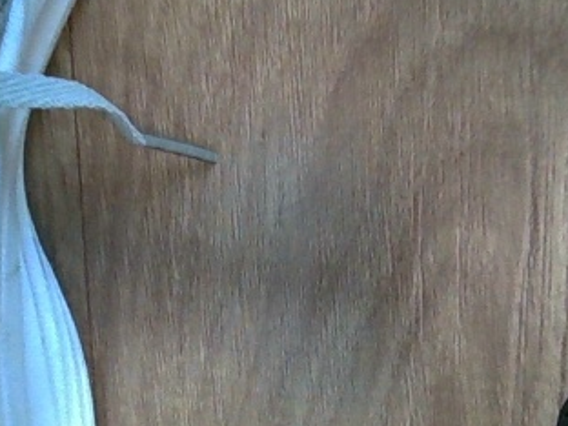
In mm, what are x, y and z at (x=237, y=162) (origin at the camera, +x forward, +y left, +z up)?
(159, 10, 11)

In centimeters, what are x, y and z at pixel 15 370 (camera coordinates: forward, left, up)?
(13.4, 5.2, -3.0)

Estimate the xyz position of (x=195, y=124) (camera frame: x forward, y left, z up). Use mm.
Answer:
(158, 19, 19)

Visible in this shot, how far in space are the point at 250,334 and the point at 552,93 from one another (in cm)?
8.0

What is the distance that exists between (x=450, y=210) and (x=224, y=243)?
0.159ft

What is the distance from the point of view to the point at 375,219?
0.521 ft

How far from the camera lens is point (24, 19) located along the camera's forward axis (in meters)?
0.13

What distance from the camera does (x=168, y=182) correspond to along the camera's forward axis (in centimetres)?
16.0

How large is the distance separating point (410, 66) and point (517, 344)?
6.4 centimetres

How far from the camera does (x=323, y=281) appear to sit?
0.16 metres

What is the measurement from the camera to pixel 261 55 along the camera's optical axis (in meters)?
0.15

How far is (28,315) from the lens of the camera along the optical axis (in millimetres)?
143

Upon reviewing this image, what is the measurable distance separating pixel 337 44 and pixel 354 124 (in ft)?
0.06

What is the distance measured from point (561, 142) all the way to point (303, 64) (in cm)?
5.5

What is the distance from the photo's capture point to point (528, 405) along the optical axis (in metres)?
0.16

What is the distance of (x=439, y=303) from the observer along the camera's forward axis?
161 mm

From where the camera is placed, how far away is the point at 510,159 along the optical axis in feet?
0.51

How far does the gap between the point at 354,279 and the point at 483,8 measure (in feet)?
0.20
